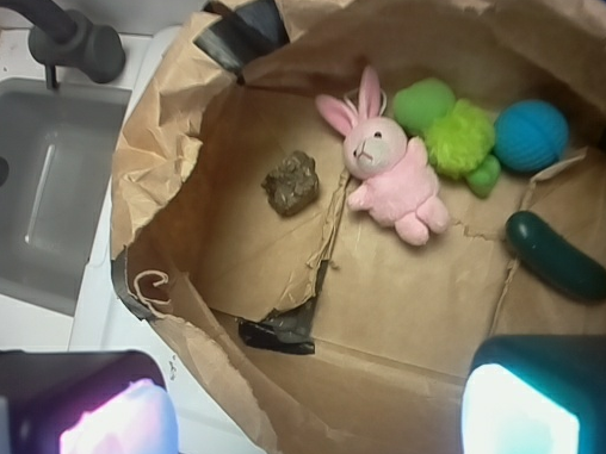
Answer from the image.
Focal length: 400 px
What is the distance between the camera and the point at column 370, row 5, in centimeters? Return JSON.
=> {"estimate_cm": 17.7}
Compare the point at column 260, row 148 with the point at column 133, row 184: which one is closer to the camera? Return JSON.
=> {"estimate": "point at column 133, row 184"}
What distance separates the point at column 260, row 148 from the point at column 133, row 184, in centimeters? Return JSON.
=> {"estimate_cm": 12.2}
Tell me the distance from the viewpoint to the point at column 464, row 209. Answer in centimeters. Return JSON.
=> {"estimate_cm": 23.8}
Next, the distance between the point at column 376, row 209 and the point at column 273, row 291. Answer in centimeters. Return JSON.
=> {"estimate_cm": 8.3}
